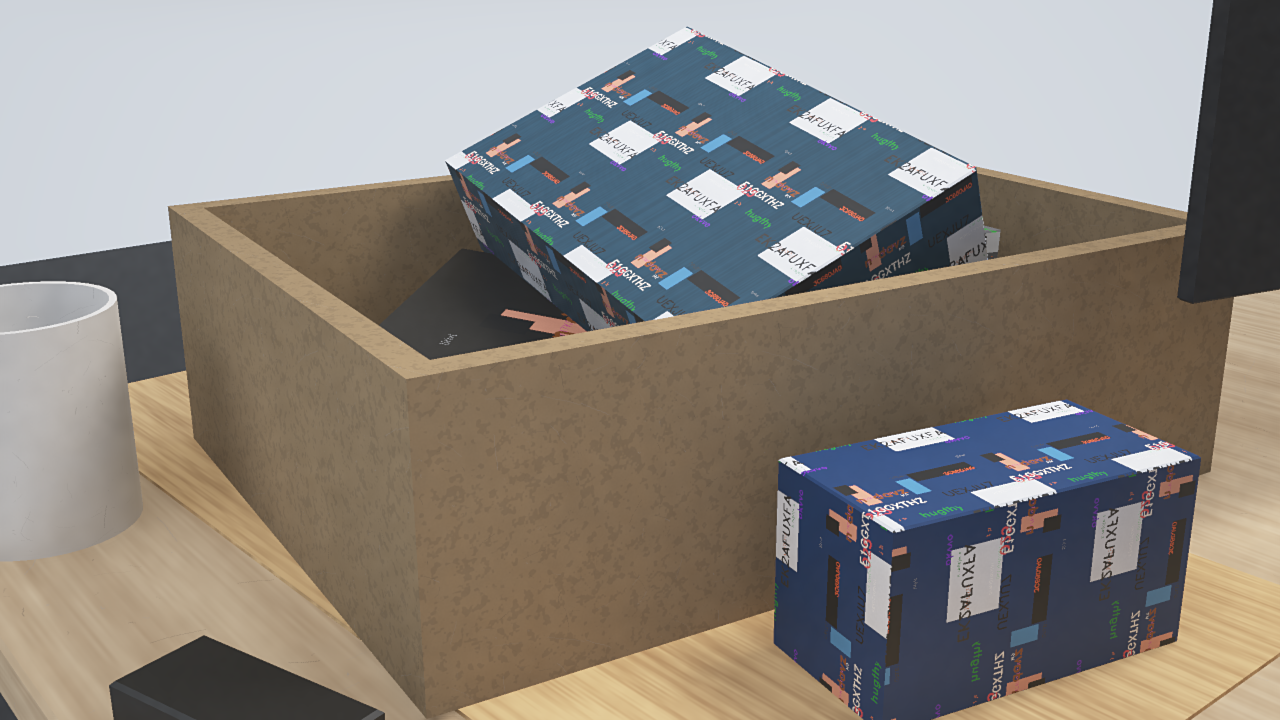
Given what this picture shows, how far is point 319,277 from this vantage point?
70.6cm

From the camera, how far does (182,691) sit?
44.8 centimetres

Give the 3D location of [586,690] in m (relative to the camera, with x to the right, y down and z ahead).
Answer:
(-0.018, 0.114, 0.481)

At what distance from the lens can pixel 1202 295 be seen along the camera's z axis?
1.768 feet

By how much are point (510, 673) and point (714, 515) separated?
0.09 meters

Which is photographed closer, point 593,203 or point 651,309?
point 651,309

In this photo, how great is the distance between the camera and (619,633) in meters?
0.50

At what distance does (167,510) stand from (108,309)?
9.9 cm

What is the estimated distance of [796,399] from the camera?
51.2 cm

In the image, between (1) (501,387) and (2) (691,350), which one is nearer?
(1) (501,387)

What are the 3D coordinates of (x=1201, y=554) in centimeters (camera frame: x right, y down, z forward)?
(23.5, 8.1, 58.2)

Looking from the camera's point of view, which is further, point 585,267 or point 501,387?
point 585,267

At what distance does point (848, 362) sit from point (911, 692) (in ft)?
0.42

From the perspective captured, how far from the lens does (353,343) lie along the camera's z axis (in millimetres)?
465

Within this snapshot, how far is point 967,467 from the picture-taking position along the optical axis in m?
0.48

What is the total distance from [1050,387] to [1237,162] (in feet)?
0.38

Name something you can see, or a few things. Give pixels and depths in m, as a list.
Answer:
- mug (63, 421): 0.573 m

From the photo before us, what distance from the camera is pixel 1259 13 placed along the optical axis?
510 millimetres
